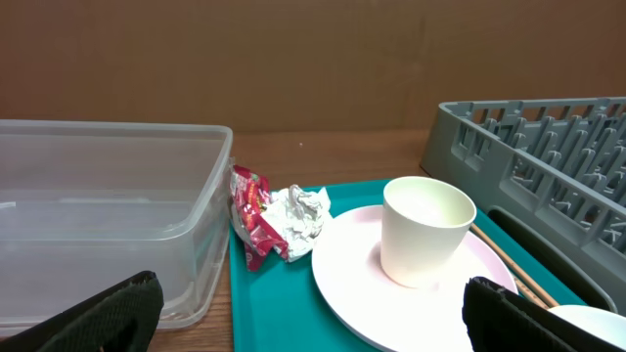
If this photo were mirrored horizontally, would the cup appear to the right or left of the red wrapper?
Left

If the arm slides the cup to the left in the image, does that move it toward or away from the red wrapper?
Toward

